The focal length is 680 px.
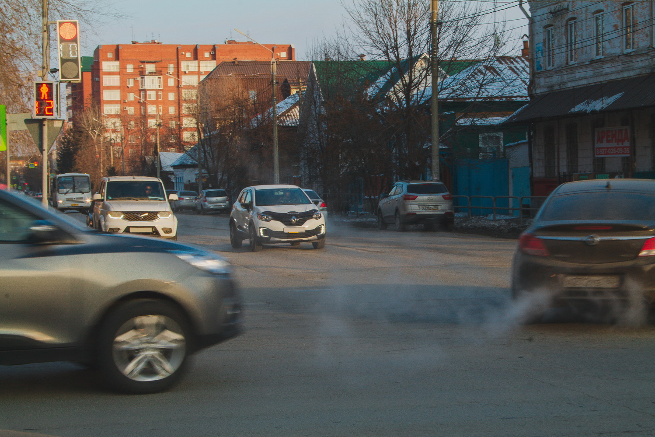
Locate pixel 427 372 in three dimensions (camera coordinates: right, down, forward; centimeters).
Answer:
(84, 128, 568)

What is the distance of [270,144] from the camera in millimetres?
44001

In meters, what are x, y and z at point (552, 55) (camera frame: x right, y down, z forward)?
(9.42, -6.83, 28.53)

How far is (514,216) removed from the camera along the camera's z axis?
2820 cm

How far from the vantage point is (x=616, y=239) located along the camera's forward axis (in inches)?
270

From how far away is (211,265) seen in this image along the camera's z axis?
5.29 m

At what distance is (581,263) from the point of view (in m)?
6.93

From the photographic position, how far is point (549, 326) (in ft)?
24.6

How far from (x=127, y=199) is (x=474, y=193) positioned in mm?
20986

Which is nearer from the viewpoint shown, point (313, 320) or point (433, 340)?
point (433, 340)

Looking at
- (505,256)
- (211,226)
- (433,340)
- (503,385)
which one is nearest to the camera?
(503,385)

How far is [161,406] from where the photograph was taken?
483 cm

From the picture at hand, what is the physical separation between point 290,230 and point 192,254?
10.9 meters

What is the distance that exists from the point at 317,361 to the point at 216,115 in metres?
45.0

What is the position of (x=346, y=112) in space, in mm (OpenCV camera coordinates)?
(894, -4860, 31298)

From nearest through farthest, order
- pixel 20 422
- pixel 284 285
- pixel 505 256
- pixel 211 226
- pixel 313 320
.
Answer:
1. pixel 20 422
2. pixel 313 320
3. pixel 284 285
4. pixel 505 256
5. pixel 211 226

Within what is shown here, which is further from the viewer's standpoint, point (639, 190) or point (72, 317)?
point (639, 190)

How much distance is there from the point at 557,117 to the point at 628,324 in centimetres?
1988

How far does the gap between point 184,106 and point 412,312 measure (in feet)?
174

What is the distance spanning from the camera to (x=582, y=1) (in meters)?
25.9

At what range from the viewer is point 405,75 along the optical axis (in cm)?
3083

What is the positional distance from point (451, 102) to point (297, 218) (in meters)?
16.3

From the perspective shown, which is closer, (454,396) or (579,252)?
(454,396)
